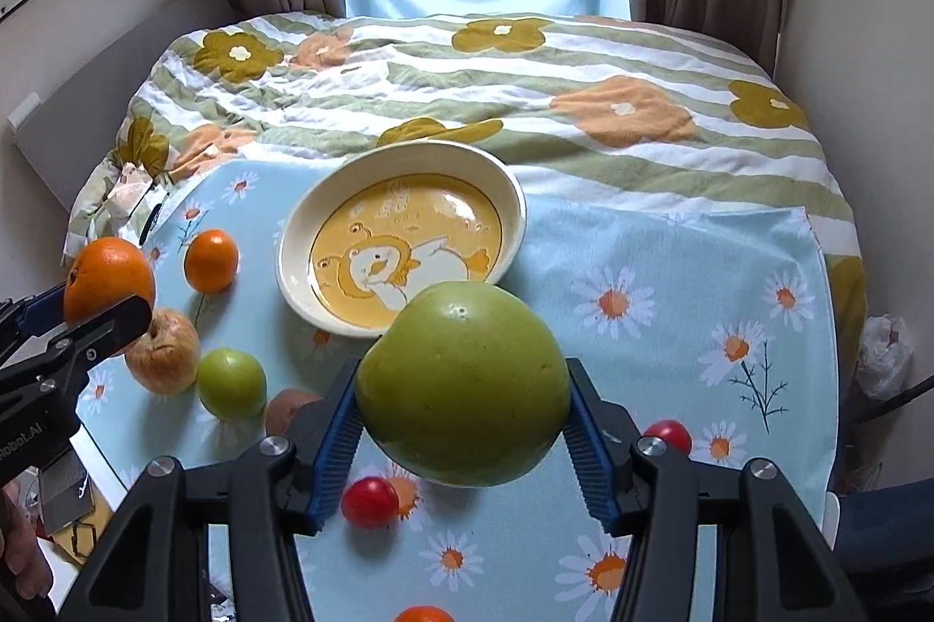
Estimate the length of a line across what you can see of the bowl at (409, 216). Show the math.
Physical size ≈ 20.0 cm
Edges: (279, 286), (515, 179)
Size in the image = √((515 - 279)² + (286 - 179)²) = 259 px
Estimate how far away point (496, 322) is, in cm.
9.1
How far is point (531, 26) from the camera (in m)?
0.954
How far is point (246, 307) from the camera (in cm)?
32.0
